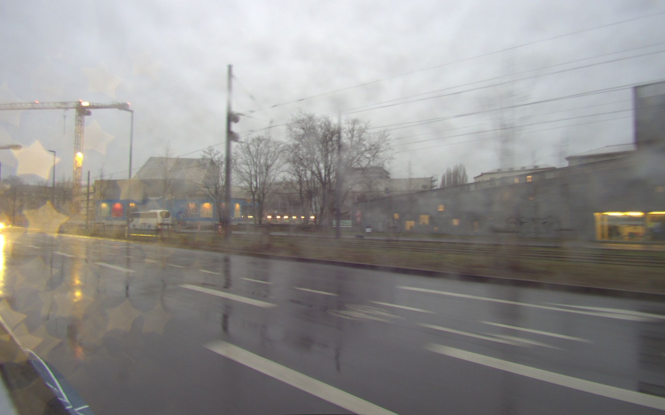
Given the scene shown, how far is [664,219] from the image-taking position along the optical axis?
94.5 feet

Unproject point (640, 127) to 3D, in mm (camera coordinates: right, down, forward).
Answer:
(27260, -6719, 30074)

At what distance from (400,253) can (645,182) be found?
92.3 ft

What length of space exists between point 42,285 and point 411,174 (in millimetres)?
34681

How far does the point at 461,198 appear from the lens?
40.9m

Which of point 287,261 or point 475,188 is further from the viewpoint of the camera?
point 475,188

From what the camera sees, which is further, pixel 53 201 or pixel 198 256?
pixel 53 201

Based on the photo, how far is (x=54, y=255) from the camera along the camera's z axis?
1543 centimetres

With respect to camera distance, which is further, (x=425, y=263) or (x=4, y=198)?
(x=4, y=198)

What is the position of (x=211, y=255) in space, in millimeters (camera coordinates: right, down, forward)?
(-5085, 2098, 15155)

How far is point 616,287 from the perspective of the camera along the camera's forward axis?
6922 millimetres

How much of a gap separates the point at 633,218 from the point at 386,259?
30.0m

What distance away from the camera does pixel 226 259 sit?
1378 centimetres

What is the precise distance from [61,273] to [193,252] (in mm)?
6318

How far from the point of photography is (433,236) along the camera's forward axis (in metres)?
43.0

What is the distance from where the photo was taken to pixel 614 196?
102 feet

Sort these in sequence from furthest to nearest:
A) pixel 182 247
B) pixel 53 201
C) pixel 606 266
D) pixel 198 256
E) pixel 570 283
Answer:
pixel 53 201 > pixel 182 247 > pixel 198 256 > pixel 606 266 > pixel 570 283

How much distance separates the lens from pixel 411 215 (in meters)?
38.2

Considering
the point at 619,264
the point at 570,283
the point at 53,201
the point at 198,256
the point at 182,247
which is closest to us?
the point at 570,283

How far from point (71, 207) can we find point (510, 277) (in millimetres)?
78599

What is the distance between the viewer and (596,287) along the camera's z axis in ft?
22.7

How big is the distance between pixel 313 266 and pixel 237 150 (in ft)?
168

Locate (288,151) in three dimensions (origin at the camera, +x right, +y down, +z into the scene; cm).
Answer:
(-563, -782, 5035)
